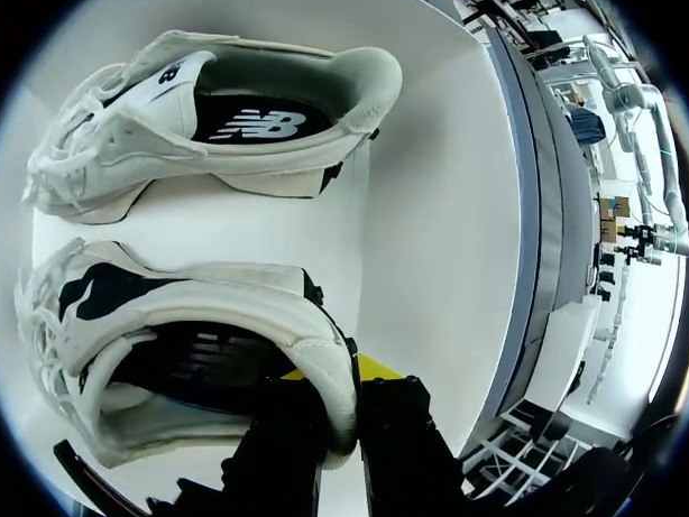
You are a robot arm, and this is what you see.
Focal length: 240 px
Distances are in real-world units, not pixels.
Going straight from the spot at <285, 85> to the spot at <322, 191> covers 4 in.
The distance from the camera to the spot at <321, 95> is 5 in.
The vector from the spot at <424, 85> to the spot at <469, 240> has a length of 5 in.
